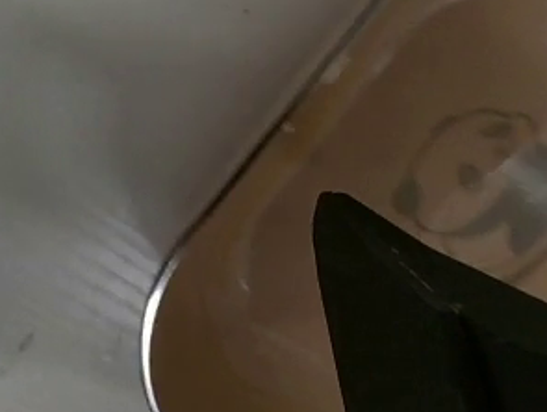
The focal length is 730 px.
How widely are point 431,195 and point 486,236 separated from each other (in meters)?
0.02

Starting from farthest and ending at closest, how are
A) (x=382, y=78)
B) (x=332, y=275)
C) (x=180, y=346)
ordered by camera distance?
(x=180, y=346) > (x=382, y=78) > (x=332, y=275)

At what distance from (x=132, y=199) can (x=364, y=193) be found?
2.08 inches

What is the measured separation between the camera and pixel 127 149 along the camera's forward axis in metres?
0.15

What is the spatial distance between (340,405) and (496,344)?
0.13m

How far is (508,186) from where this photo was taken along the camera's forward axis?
181 mm

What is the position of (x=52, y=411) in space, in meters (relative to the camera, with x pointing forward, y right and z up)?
(0.187, -0.057, -0.053)

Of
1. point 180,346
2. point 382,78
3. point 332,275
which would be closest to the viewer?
point 332,275

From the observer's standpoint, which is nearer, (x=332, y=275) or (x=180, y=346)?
(x=332, y=275)

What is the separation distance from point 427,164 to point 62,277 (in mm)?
88

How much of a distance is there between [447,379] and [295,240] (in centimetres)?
9.0

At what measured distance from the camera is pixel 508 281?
0.20m

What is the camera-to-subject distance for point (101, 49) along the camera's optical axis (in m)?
0.14

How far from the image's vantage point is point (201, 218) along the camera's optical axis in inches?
6.57

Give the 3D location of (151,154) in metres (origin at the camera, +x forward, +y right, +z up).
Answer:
(0.157, -0.027, 0.011)

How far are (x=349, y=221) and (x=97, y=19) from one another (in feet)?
0.21

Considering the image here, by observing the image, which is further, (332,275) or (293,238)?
(293,238)

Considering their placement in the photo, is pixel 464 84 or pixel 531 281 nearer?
pixel 464 84

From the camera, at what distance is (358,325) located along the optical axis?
0.394 feet

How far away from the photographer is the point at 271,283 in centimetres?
17.9

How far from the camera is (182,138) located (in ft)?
0.52

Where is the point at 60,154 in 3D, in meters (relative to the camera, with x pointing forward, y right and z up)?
(0.152, -0.046, 0.011)

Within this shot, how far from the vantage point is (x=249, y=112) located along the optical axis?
15.7 centimetres
